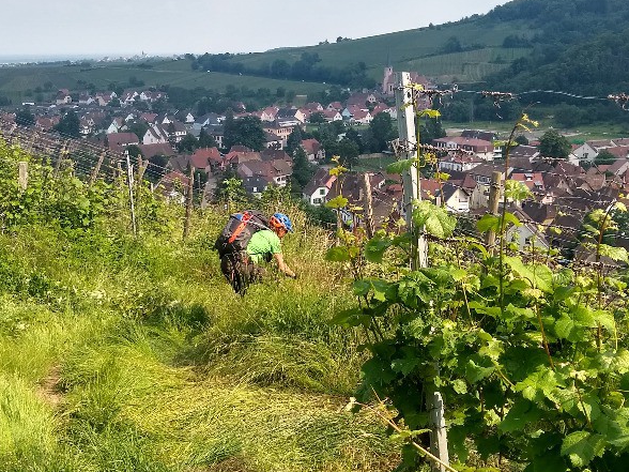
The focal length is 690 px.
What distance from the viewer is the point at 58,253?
28.7 feet

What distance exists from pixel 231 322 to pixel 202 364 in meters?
0.46

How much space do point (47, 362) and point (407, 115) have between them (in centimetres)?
394

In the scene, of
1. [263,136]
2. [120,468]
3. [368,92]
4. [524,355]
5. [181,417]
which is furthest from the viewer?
[368,92]

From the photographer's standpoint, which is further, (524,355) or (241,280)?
(241,280)

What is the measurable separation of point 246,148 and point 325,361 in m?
38.4

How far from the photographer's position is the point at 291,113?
225 ft

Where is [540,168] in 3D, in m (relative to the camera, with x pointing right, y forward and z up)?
(2.38, 7.35, 0.71)

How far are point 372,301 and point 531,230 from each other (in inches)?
51.9

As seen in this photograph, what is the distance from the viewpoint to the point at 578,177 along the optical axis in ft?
17.7

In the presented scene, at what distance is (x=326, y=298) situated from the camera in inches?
246

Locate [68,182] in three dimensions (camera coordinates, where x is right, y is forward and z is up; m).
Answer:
(-3.76, 10.41, 0.82)

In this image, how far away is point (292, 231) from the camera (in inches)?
377

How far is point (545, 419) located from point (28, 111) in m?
63.1

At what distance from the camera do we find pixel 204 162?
125ft

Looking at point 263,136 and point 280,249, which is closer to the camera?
point 280,249

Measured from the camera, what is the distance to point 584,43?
2591 inches

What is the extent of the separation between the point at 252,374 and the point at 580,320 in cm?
338

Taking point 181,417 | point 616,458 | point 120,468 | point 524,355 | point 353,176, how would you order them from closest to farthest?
point 616,458, point 524,355, point 120,468, point 181,417, point 353,176

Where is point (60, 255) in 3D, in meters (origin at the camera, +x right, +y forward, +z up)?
(-3.24, 8.69, -0.24)

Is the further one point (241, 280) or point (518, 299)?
point (241, 280)

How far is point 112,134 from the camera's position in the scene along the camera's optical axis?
4852 centimetres

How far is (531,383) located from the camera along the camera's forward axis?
87.7 inches
